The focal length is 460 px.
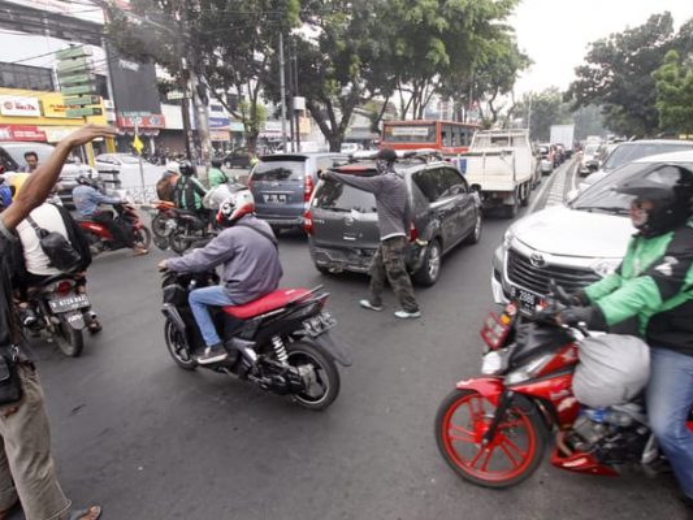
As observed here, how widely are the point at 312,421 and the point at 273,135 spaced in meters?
50.7

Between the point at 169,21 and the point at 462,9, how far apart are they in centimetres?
1173

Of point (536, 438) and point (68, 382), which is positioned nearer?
point (536, 438)

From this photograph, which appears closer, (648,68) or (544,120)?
(648,68)

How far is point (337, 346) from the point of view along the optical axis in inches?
134

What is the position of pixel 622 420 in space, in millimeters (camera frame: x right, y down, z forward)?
(1378, 802, 2240)

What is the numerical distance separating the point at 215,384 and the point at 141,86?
124ft

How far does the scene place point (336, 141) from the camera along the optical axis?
23.3 m

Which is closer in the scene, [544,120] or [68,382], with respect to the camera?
[68,382]

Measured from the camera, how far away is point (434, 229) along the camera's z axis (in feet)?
20.3

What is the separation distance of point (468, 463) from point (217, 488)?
1490 mm

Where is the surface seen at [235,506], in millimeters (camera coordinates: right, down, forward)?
(-610, 1366, 2551)

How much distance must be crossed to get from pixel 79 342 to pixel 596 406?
14.6ft

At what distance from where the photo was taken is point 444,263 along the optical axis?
734 centimetres

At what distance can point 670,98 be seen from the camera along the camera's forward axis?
941 inches

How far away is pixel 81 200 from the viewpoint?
768 cm

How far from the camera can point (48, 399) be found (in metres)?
3.77

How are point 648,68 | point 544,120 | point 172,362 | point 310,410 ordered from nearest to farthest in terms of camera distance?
point 310,410, point 172,362, point 648,68, point 544,120

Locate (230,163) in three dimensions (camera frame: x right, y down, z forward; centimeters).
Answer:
(-733, -616, 2924)

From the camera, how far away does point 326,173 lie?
504 centimetres

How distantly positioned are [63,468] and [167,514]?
3.04 ft

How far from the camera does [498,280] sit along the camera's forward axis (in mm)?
4721

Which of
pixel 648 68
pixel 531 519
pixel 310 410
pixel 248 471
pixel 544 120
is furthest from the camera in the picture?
pixel 544 120
